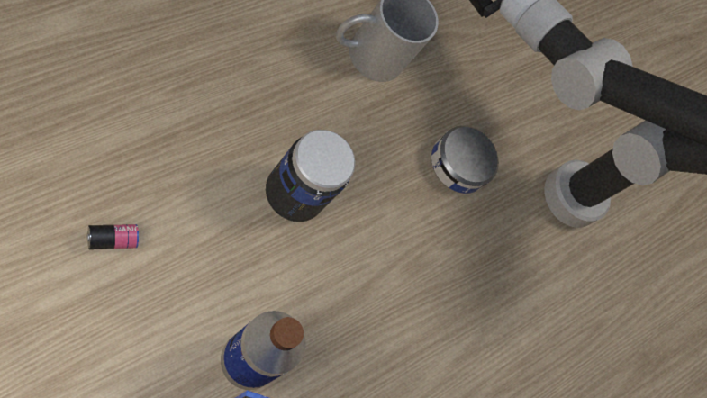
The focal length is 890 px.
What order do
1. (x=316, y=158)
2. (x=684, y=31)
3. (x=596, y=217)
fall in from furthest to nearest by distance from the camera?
(x=684, y=31) > (x=596, y=217) > (x=316, y=158)

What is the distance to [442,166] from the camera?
113.2 cm

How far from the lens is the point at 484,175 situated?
1.14 meters

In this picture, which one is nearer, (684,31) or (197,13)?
(197,13)

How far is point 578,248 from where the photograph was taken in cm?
120.0

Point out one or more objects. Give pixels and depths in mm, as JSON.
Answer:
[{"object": "bottle", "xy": [263, 350], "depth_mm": 868}, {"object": "can", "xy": [465, 159], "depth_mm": 1138}, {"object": "mug", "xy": [381, 42], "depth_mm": 1102}, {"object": "battery", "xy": [113, 236], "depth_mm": 944}]

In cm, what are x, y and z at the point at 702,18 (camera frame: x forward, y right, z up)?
(146.2, 57.8, 29.9)

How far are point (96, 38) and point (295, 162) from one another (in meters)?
0.29

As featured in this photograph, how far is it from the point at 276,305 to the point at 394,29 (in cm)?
41.4

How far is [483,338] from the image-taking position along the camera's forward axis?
3.598 ft

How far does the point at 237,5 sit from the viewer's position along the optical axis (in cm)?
113.3

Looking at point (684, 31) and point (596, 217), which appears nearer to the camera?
point (596, 217)

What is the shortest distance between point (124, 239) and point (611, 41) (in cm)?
62.1

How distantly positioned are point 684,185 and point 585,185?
246mm

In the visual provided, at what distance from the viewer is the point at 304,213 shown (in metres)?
1.03

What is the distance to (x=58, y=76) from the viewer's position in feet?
3.32

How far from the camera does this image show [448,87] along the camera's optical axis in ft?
3.98

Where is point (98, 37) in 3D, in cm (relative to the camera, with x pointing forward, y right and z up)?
(104.6, -29.8, 18.9)
